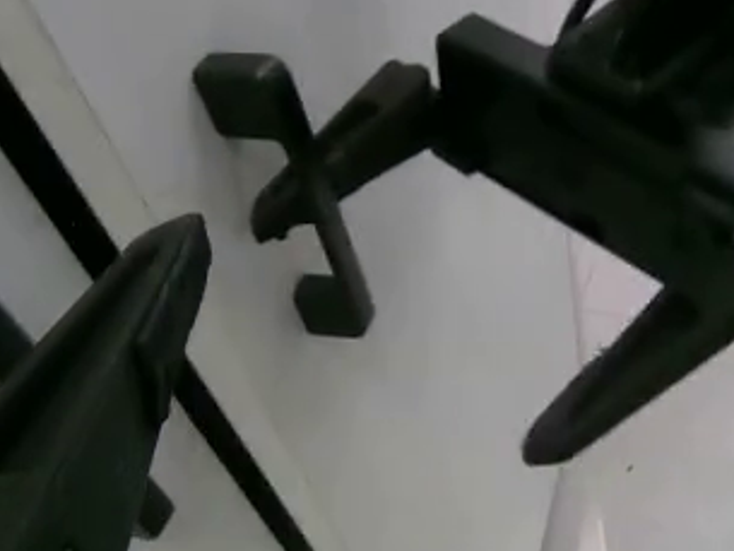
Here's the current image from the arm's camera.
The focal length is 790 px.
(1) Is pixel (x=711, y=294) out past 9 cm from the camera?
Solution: Yep
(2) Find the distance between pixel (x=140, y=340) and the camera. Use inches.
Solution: 4 in
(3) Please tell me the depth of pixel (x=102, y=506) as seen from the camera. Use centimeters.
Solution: 9 cm
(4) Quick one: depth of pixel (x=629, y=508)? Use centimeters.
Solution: 77 cm
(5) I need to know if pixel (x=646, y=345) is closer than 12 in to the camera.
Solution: Yep
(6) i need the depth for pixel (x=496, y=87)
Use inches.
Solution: 9 in
